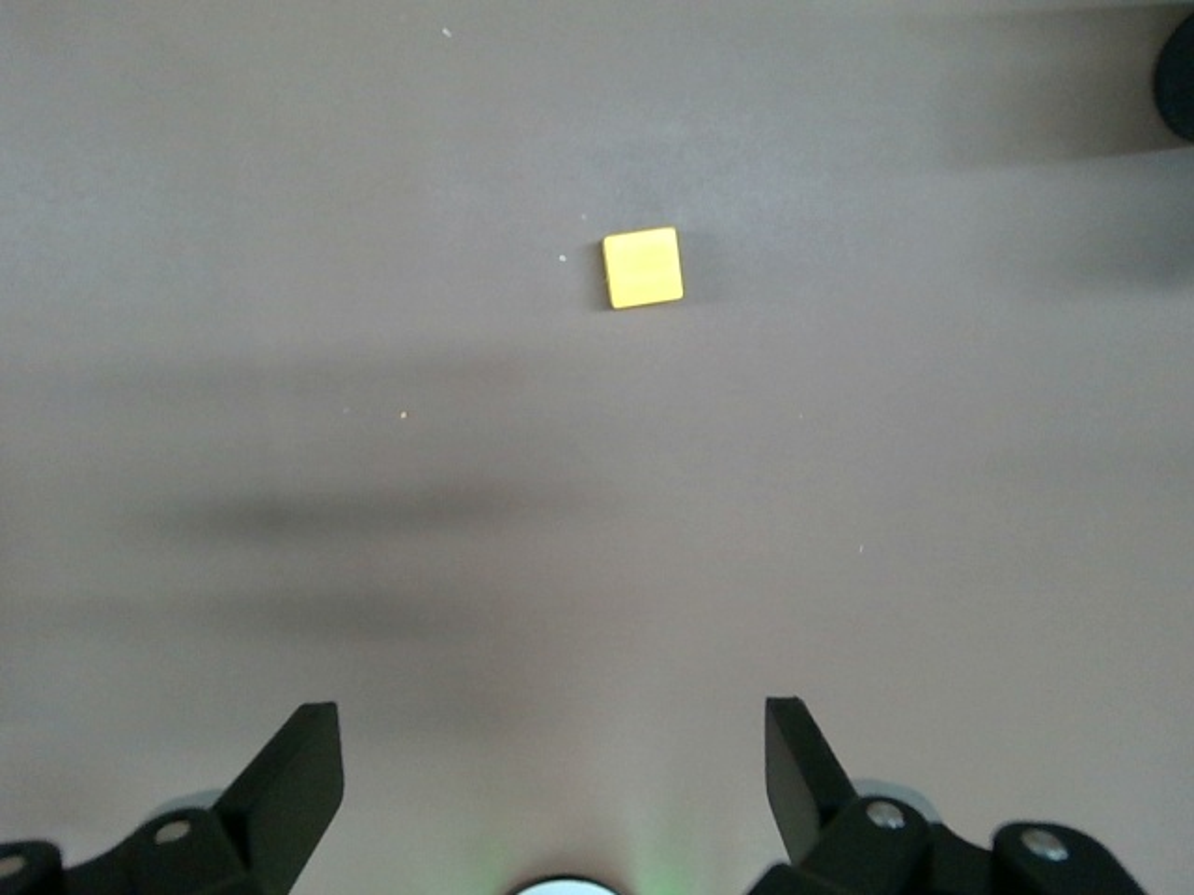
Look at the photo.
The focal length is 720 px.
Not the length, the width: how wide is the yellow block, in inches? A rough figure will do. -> 2 inches
